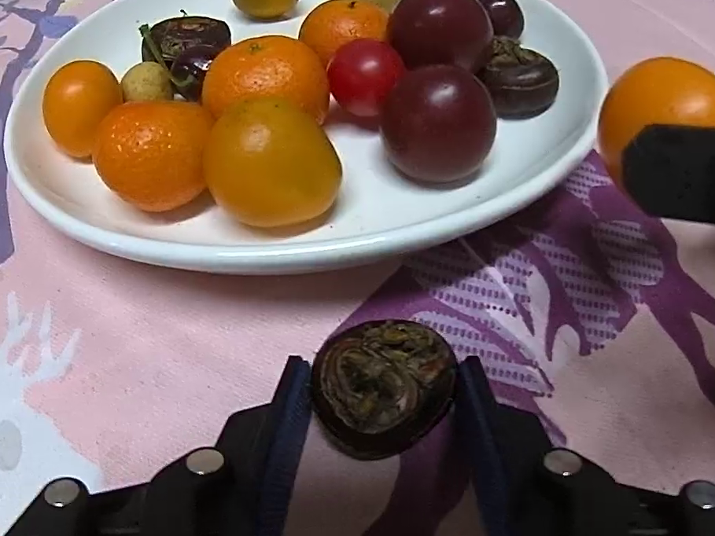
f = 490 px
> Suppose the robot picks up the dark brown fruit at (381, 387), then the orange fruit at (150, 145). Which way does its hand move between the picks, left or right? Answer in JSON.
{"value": "left"}
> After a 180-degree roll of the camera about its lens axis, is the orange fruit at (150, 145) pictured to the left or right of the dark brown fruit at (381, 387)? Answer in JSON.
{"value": "right"}
